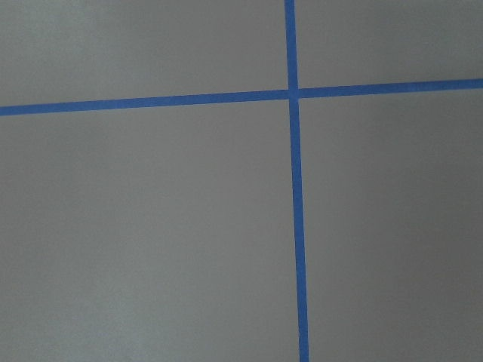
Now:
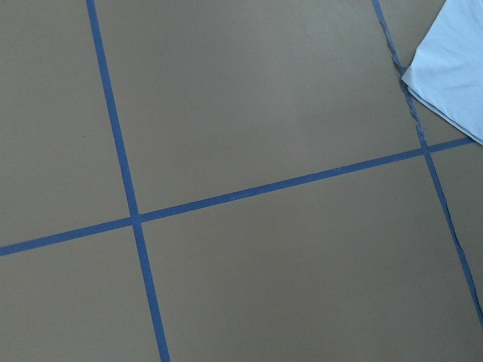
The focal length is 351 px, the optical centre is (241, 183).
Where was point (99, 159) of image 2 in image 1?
[263, 15]
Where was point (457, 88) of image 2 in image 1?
out of view
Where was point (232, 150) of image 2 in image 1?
[424, 29]
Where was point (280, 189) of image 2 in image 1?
[475, 90]
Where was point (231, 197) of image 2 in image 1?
[409, 88]
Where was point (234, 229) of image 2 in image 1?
[404, 128]
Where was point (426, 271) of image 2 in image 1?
out of view
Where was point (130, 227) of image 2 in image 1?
[286, 101]
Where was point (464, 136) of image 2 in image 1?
out of view
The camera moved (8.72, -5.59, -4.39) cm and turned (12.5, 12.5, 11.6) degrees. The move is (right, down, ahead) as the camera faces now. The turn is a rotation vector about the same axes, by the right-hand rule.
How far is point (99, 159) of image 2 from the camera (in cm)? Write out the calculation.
Match in image 1: (263, 15)
Lens distortion: small
Without the rotation = (263, 15) rotated by (-12.5, -12.5, -11.6) degrees = (162, 106)
Disparity in x = 162 − 99 = 63 px
Pixels from centre = 162 − 241 = -79 px
Depth = (focal length × move right − pixels from centre × move ahead) / disparity = (351 × 8.72 − (-79) × (-4.39)) / 63 = (3060.72 − 346.81) / 63 = 2713.91 / 63 = 43.1 cm
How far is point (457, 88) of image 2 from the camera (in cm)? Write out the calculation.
Match in image 1: out of view, so can't triangulate
Estimated depth ≈ 51.7 cm
